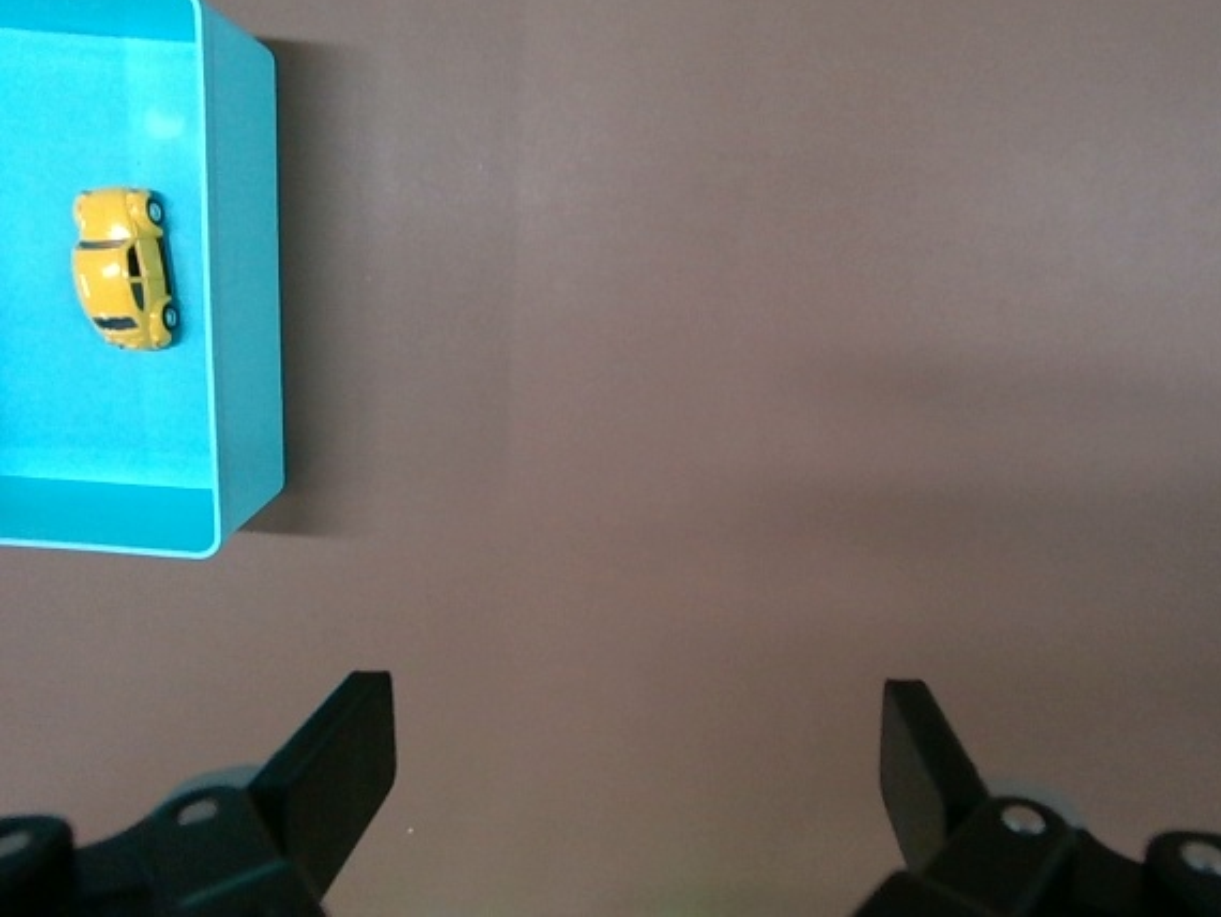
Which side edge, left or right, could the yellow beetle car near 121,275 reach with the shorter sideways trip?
Left.

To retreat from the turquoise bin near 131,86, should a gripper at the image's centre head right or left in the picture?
Right.

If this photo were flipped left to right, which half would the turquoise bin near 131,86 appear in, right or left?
Right.

